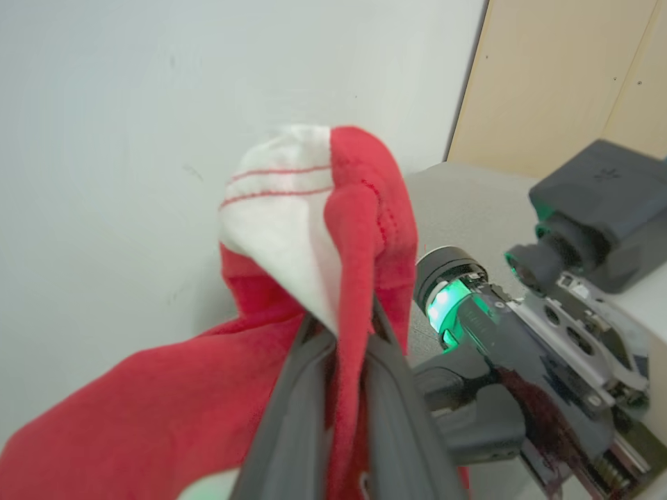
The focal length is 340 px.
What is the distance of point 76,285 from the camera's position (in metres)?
0.49

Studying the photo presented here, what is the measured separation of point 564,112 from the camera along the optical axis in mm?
1459

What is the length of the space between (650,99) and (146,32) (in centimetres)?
172.1

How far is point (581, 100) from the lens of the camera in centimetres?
141.2

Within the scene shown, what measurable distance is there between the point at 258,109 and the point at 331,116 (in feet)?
0.84

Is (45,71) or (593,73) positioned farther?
(593,73)

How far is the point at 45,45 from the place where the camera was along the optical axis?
0.38 m

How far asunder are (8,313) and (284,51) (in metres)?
0.63

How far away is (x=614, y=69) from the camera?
4.320ft

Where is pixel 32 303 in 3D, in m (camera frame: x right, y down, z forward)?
(-0.410, 0.073, 0.449)

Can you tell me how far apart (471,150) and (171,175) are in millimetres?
1481

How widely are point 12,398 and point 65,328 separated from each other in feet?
0.38

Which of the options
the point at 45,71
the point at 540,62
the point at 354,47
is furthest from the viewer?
the point at 540,62

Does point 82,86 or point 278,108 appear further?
point 278,108

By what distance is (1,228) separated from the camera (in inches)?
15.66

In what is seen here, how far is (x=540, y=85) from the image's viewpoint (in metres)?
1.47

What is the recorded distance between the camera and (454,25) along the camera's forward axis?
1.33m

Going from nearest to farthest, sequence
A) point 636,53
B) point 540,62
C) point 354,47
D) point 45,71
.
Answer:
1. point 45,71
2. point 354,47
3. point 636,53
4. point 540,62

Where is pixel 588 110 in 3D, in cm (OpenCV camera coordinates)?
(107.5, -58.9, 140.8)

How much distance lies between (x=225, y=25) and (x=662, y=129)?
1.64m

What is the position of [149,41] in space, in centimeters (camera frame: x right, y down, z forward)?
(-25.6, -29.0, 47.3)

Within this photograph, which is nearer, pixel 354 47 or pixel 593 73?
pixel 354 47

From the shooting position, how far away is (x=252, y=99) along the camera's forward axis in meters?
0.65
